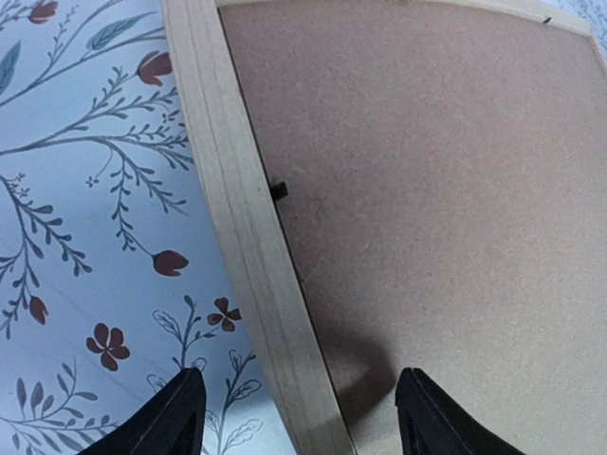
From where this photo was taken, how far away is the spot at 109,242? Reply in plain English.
The camera sees the spot at 109,242 at a depth of 0.099 meters.
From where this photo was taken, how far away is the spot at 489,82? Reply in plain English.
The camera sees the spot at 489,82 at a depth of 0.128 meters.
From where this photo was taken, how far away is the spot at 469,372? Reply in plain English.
The camera sees the spot at 469,372 at a depth of 0.110 meters.
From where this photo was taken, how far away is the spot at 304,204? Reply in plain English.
The camera sees the spot at 304,204 at a depth of 0.104 meters.
